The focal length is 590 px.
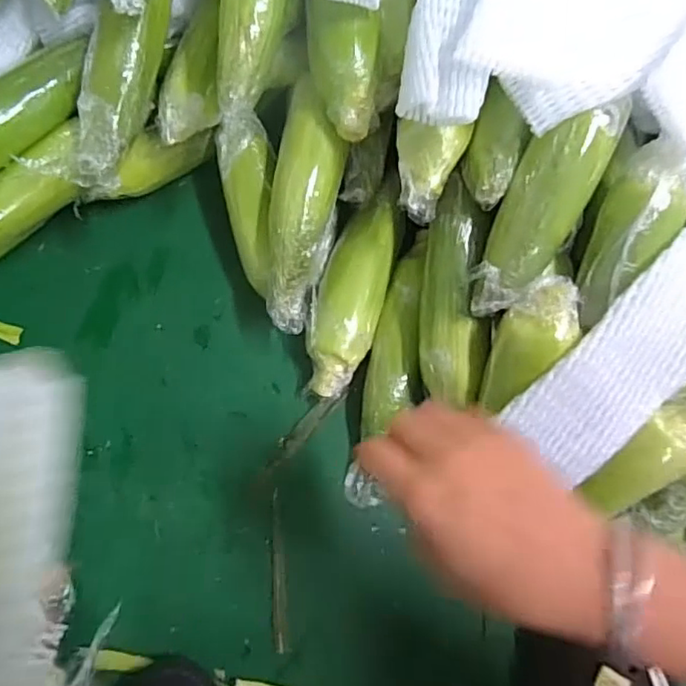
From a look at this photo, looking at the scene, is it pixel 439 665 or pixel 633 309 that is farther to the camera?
pixel 439 665

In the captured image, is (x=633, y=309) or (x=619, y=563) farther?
(x=633, y=309)

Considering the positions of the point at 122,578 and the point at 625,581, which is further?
the point at 122,578

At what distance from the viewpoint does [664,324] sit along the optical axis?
427 mm

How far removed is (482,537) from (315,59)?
0.37 metres

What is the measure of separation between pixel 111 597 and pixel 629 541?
41.0 cm

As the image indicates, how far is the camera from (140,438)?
53.7 cm

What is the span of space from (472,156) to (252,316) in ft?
0.81

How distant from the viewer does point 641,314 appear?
0.43 m

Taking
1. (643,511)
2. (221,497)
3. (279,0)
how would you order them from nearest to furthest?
(279,0), (643,511), (221,497)

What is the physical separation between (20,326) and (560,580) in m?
0.49

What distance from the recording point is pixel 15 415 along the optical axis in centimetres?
31.2

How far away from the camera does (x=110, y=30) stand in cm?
43.8

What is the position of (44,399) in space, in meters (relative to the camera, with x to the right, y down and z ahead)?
(-0.171, 0.031, 0.324)

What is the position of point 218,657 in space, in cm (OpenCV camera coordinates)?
(-10.6, 25.5, 50.6)

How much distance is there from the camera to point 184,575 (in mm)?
516

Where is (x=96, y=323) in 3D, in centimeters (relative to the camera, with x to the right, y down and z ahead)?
(-24.0, -2.1, 54.8)

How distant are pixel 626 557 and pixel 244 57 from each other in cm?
38.1

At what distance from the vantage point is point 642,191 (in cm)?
43.9

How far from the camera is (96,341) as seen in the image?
543 millimetres

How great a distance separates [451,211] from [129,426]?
34.5 centimetres

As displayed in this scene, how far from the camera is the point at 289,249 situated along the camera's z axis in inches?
19.13

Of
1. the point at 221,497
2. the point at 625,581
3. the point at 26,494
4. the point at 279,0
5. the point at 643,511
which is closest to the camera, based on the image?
the point at 625,581
